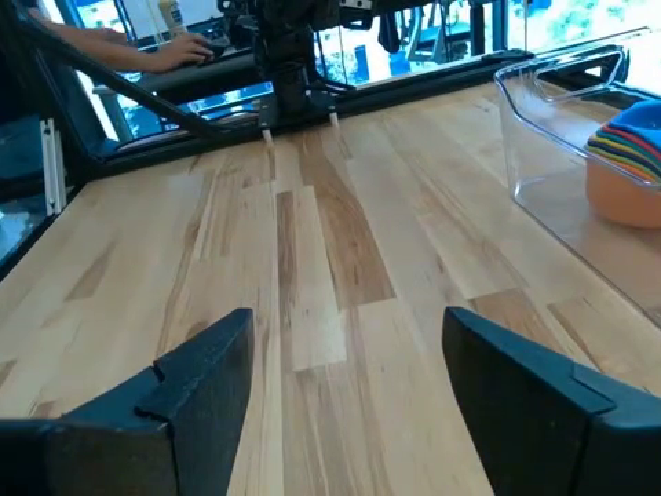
Looking at the point at column 183, row 374 and the point at column 260, row 172, what sits nearer the lens is the point at column 183, row 374.
Looking at the point at column 135, row 267 and the point at column 121, row 328, what sits nearer the lens is the point at column 121, row 328.
Looking at the point at column 475, row 285 and the point at column 198, row 222, what sits nearer the lens is the point at column 475, row 285.
From the viewpoint of this photo, the point at column 61, row 148 is 26.2 inches away.
The distance of the point at column 61, row 148 from the point at column 183, row 374 is about 28.9 inches.
The distance from the point at column 135, row 267 to the point at column 198, row 222 is 3.5 inches.
